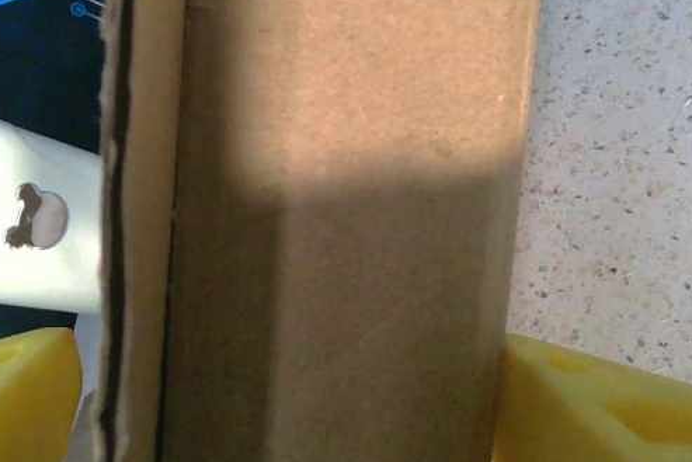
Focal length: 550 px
<question>Need the left-right offset of the box @ column 327, row 219 wrt the fingertips. (in m) Just the number. Use signs: + is right.</question>
<answer>0.007</answer>
<question>Per the end effector's camera, does it need to go up or down to point at the box @ column 327, row 219?</question>
<answer>up</answer>
